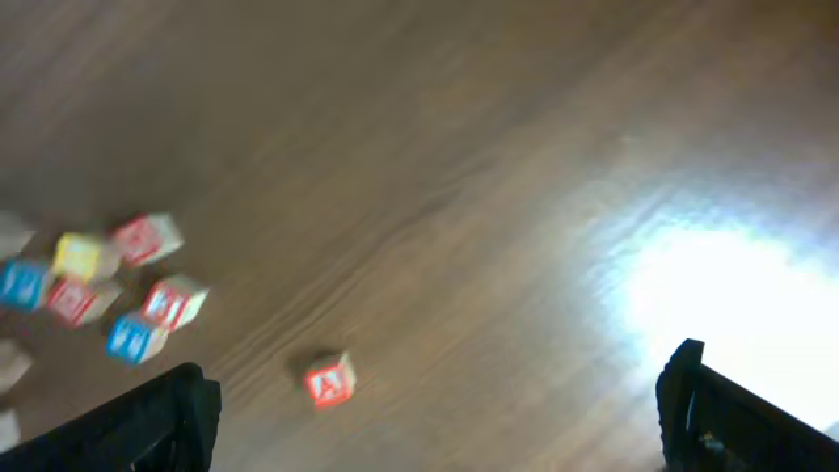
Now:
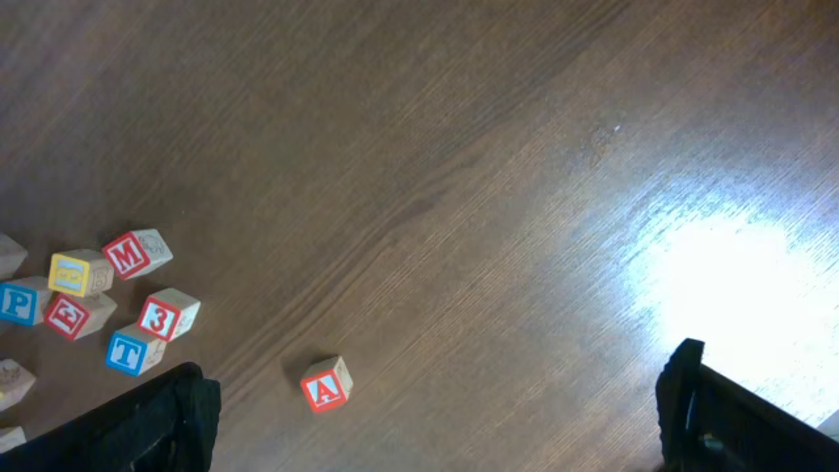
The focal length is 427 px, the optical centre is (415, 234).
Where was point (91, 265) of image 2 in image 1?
[99, 248]
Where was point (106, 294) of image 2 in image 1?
[112, 279]
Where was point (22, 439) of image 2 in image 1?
[14, 425]
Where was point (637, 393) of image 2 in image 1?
[637, 401]
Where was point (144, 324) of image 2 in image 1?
[148, 312]
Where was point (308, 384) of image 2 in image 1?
[311, 379]
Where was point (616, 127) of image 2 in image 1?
[625, 140]
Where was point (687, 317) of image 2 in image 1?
[687, 329]
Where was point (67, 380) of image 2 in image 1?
[65, 366]
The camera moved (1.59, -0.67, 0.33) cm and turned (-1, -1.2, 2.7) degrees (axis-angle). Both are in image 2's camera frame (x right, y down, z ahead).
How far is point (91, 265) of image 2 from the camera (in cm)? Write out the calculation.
In image 1: (99, 248)
Lens distortion: small
Without the rotation = (99, 248) rotated by (1, 1.2, -2.7) degrees = (114, 255)
Disparity in x = 114 - 91 = 23 px
Pixels from centre = 114 - 415 = -301 px
Depth = (focal length × move right - pixels from centre × move ahead) / disparity = (427 × 1.59 - (-301) × 0.33) / 23 = (678.93 - (-99.33)) / 23 = 778.26 / 23 = 33.8 cm
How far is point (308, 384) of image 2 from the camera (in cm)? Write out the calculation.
In image 1: (311, 379)
Lens distortion: small
Without the rotation = (311, 379) rotated by (1, 1.2, -2.7) degrees = (328, 375)
Disparity in x = 328 - 308 = 20 px
Pixels from centre = 328 - 415 = -87 px
Depth = (focal length × move right - pixels from centre × move ahead) / disparity = (427 × 1.59 - (-87) × 0.33) / 20 = (678.93 - (-28.71)) / 20 = 707.64 / 20 = 35.4 cm
